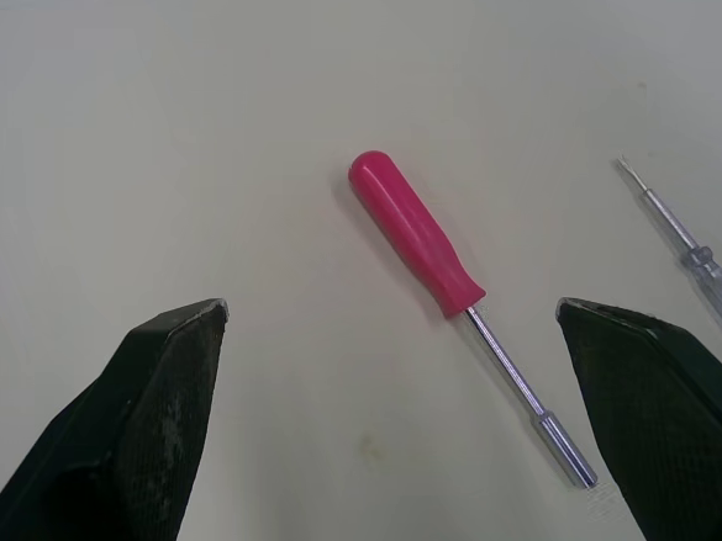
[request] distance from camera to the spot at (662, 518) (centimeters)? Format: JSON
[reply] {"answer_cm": 7.0}
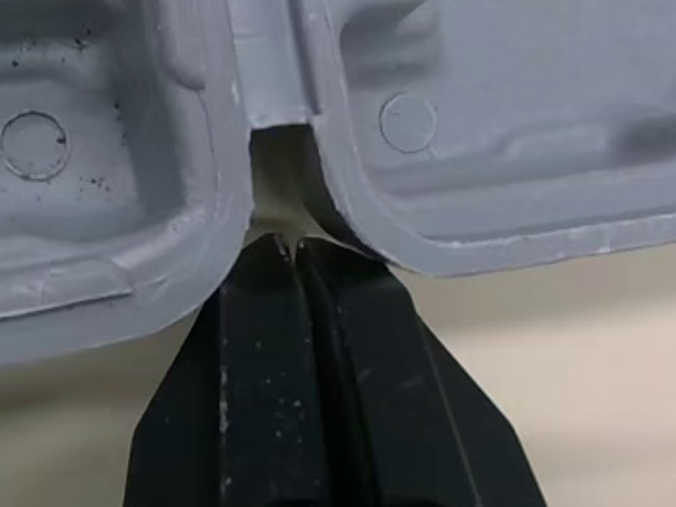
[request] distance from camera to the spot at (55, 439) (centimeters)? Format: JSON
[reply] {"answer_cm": 9.0}
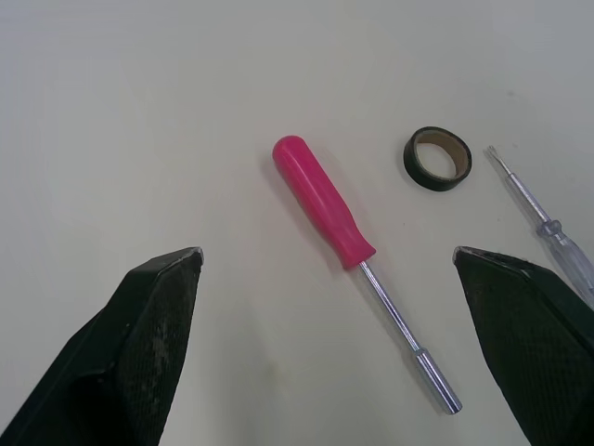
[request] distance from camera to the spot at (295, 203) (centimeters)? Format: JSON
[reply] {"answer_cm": 22.4}
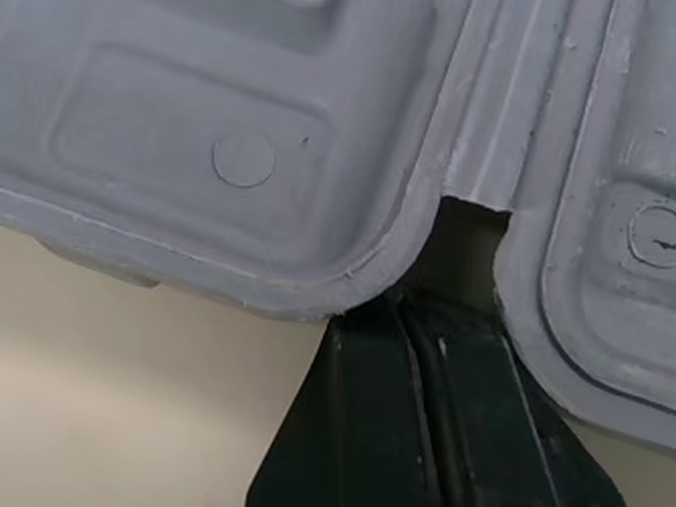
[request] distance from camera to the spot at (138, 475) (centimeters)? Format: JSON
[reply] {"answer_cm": 10.0}
